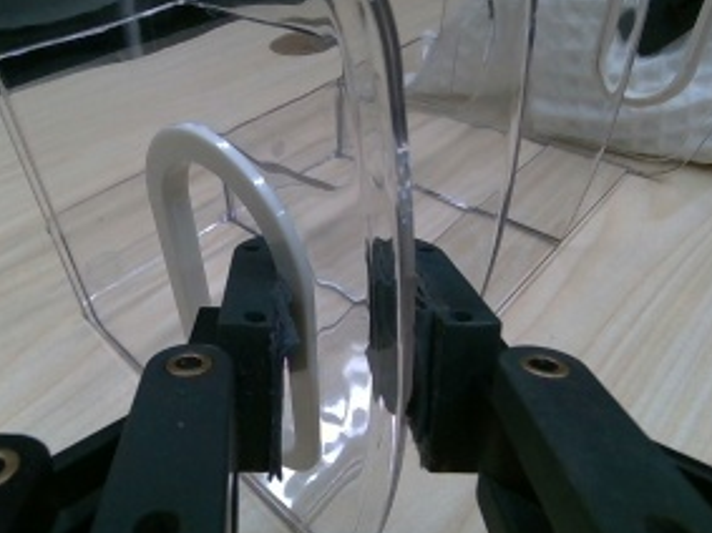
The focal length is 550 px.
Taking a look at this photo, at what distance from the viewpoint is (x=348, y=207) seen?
25.7 cm

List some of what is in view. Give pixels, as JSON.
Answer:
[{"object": "clear end wall", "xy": [383, 142]}]

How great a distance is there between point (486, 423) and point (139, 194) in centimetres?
23.0

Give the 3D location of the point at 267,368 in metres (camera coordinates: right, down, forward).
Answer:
(-0.013, 0.014, 0.076)

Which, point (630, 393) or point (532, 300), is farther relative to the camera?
point (532, 300)

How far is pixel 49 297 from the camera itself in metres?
0.207

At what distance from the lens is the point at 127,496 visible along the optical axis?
4.8 cm

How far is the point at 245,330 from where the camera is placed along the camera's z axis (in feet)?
0.248

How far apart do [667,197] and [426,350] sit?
23.3cm

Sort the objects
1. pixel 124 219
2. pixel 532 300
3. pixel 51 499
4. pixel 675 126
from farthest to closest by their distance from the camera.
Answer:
pixel 675 126, pixel 124 219, pixel 532 300, pixel 51 499

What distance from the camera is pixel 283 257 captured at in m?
0.095

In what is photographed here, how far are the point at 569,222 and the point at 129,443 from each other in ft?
0.767

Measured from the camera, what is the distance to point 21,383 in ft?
0.580

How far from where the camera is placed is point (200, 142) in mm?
99

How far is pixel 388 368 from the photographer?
0.089 m

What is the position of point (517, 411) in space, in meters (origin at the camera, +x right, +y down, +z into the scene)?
(0.018, 0.017, 0.066)

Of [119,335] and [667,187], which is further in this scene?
[667,187]

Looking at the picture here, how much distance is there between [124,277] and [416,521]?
5.70 inches
